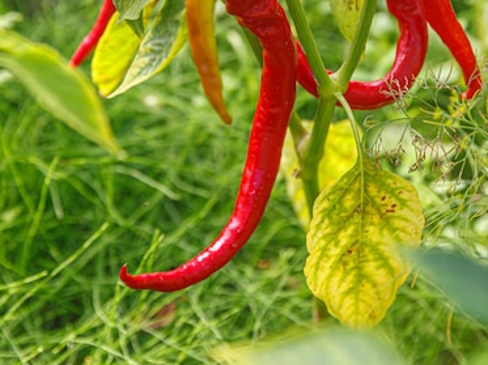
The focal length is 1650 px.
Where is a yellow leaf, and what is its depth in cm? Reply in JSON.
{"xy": [363, 242], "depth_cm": 69.1}
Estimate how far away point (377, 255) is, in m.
0.69
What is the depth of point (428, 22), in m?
0.73
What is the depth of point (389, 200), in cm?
69.3
